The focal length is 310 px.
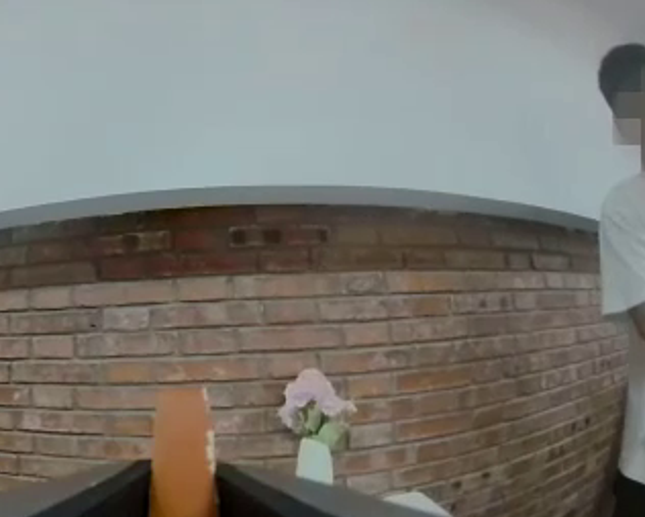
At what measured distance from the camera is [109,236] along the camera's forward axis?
1.856ft

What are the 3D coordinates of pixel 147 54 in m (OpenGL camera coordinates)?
(-0.334, 0.470, -0.560)

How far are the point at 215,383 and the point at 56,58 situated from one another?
0.83m

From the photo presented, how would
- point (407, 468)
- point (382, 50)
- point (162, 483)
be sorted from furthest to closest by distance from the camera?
point (382, 50), point (407, 468), point (162, 483)

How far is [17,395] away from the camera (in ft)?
1.32

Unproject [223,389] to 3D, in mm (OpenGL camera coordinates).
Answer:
(-192, -269, -576)

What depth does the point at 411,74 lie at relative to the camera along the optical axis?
780mm

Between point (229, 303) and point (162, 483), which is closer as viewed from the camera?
point (162, 483)

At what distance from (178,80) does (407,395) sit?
85.2 cm

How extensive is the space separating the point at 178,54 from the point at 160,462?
2.510ft

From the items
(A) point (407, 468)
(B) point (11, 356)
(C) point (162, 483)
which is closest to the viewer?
(C) point (162, 483)

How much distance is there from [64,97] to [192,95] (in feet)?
0.91

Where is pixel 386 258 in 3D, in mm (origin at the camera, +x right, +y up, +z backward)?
(151, 1, -774)

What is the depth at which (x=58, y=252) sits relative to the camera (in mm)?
515

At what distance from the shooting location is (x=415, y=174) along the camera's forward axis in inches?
26.99

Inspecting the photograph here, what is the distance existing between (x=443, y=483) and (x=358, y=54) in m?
1.06

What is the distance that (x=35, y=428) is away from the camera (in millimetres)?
400

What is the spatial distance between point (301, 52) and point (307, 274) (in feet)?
1.67

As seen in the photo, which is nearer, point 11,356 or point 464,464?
point 11,356

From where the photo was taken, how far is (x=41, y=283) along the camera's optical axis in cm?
48.6

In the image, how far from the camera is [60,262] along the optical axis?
0.51m

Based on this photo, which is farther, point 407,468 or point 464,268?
point 464,268

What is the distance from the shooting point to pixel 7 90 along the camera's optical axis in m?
0.42
